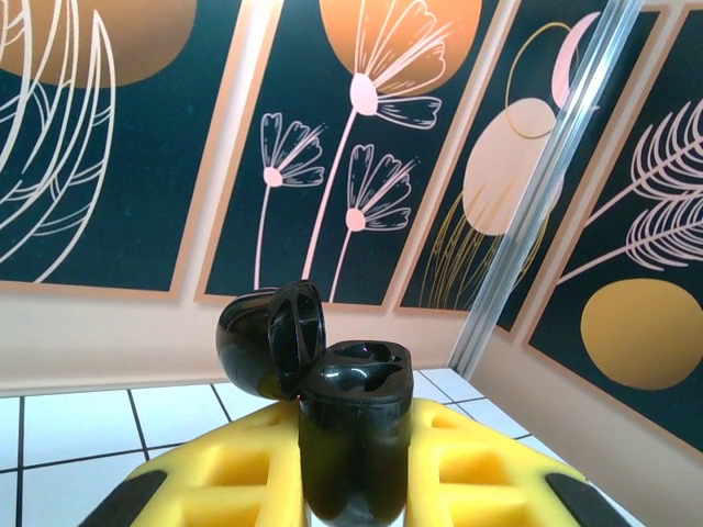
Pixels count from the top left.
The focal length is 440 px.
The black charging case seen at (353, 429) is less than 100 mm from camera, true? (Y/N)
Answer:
Y.
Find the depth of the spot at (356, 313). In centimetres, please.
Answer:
71.3 cm.
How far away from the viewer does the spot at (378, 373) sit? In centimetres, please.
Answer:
8.7 cm.
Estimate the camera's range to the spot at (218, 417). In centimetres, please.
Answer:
50.8 cm.
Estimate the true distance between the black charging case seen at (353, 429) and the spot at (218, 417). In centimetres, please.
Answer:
48.9 cm.
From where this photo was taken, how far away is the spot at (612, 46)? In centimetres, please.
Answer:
74.3 cm.
